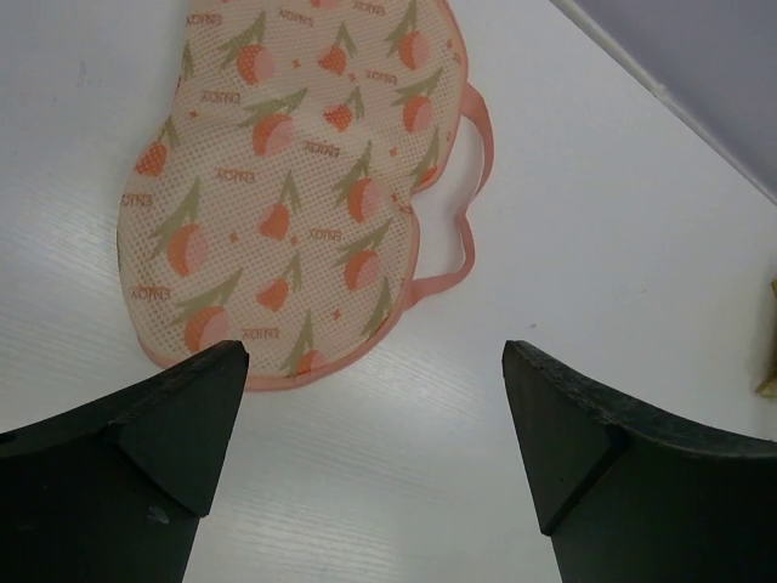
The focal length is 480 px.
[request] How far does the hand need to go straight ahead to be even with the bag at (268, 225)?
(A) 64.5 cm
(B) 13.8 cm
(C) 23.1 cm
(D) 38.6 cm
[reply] (B) 13.8 cm
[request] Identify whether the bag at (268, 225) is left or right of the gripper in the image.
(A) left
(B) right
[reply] (A) left
